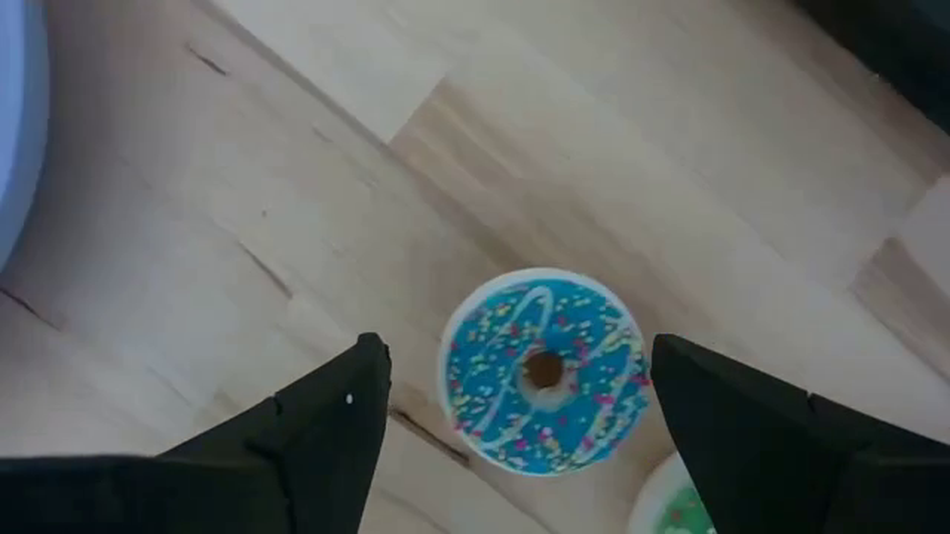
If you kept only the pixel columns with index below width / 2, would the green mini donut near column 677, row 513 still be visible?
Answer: no
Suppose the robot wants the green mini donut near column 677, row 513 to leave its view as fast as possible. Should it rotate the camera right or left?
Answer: left
